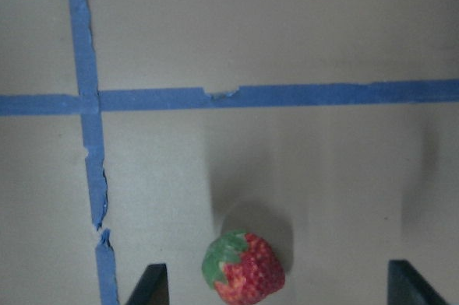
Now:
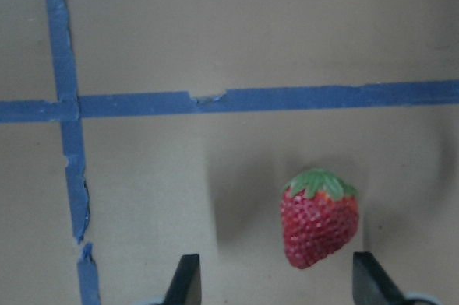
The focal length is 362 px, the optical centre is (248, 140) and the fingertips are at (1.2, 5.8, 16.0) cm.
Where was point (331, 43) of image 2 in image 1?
[340, 43]
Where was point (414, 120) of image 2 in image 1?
[417, 117]
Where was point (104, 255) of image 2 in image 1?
[121, 241]
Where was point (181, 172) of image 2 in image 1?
[196, 163]
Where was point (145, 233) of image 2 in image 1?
[160, 221]
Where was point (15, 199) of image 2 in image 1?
[38, 187]
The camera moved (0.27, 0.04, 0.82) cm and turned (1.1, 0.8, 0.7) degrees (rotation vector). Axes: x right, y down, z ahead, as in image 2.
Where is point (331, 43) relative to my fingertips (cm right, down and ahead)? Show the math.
Same point in image 1: (340, 43)
Lens distortion: small
With the camera's turn undone = (340, 43) rotated by (-1.1, -0.8, -0.7) degrees = (333, 50)
Parallax in y = 50 - 43 = 7 px, too small to triangulate
Estimated depth: about 15.2 cm
Right of the camera = (x - centre x) * depth / focal length = (331 - 248) * 15.2 / 362 = 3.5 cm
Down from the camera = (y - centre y) * depth / focal length = (43 - 140) * 15.2 / 362 = -4.1 cm
Offset = (right, down, depth) - fingertips = (3.5, -4.1, 15.2) - (1.2, 5.8, 16.0) = (2.3, -9.9, -0.8) cm
Between the fingers? no
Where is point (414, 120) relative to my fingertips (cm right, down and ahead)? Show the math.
Same point in image 1: (417, 117)
Lens distortion: small
With the camera's turn undone = (417, 117) rotated by (-1.1, -0.8, -0.7) degrees = (410, 122)
Parallax in x = 410 - 414 = -4 px, too small to triangulate
Estimated depth: about 15.6 cm
Right of the camera = (x - centre x) * depth / focal length = (414 - 248) * 15.6 / 362 = 7.2 cm
Down from the camera = (y - centre y) * depth / focal length = (120 - 140) * 15.6 / 362 = -0.9 cm
Offset = (right, down, depth) - fingertips = (7.2, -0.9, 15.6) - (1.2, 5.8, 16.0) = (6.0, -6.7, -0.4) cm
Between the fingers? no
